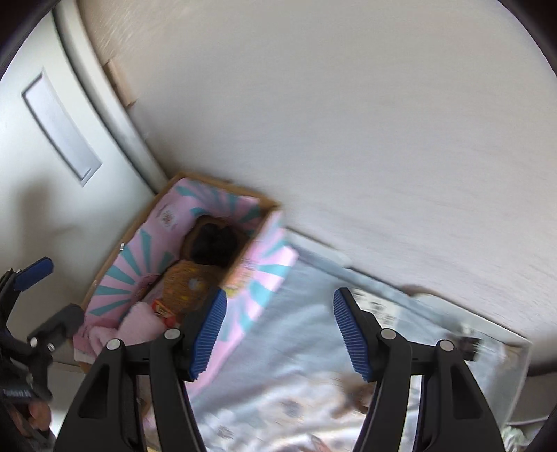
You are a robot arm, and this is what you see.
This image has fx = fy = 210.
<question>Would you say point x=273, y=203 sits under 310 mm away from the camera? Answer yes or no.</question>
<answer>Yes.</answer>
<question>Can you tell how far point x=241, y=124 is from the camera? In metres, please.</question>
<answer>0.176 m.</answer>
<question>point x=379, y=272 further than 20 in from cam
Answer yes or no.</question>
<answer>No.</answer>
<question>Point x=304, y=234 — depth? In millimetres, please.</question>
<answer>271 mm.</answer>
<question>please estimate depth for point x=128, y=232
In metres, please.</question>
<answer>0.237 m.</answer>
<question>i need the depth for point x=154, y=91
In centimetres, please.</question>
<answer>17.7 cm.</answer>
